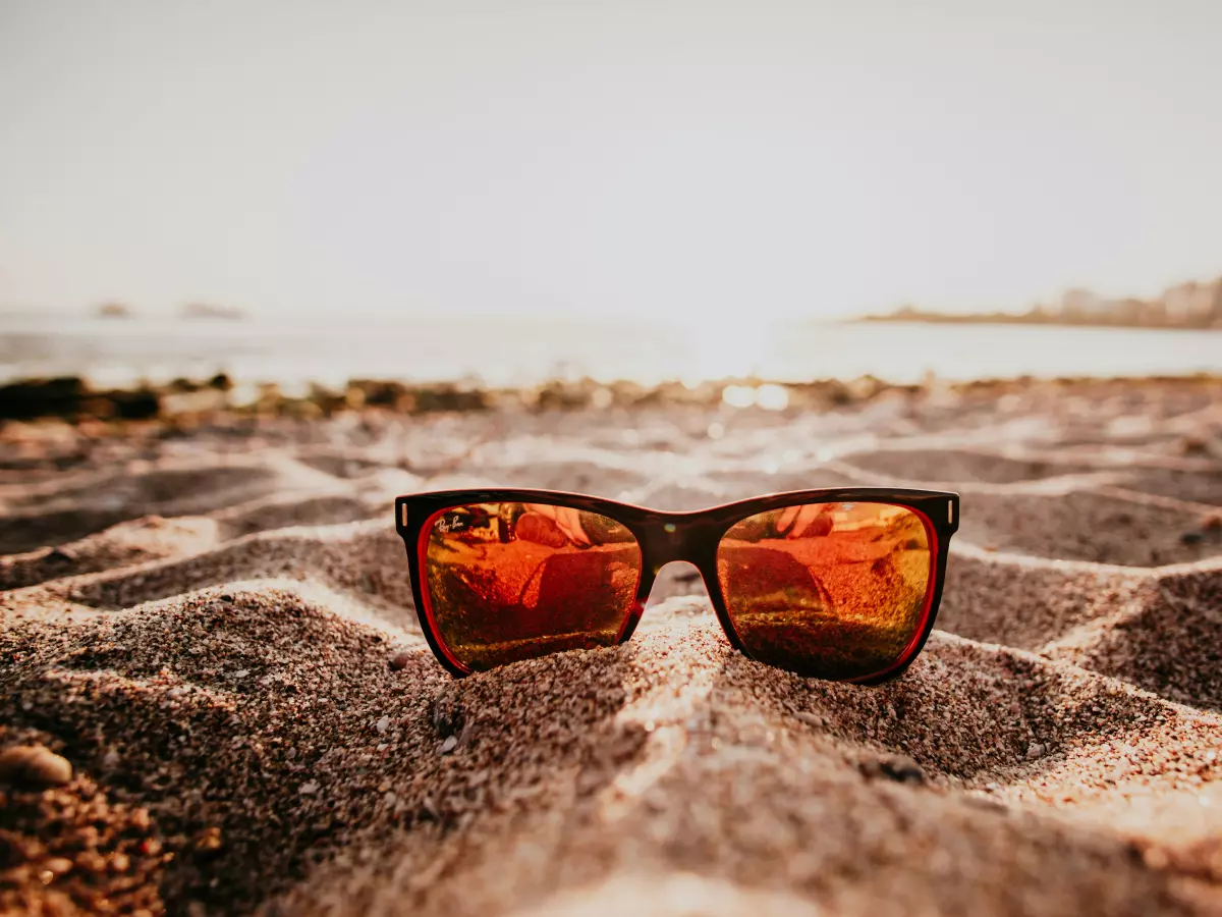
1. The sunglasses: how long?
Somewhere around 137 millimetres.
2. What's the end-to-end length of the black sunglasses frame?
I make the black sunglasses frame about 141 millimetres.
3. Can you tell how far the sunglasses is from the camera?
Maybe 187 millimetres.
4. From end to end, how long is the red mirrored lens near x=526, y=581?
55 millimetres, roughly.
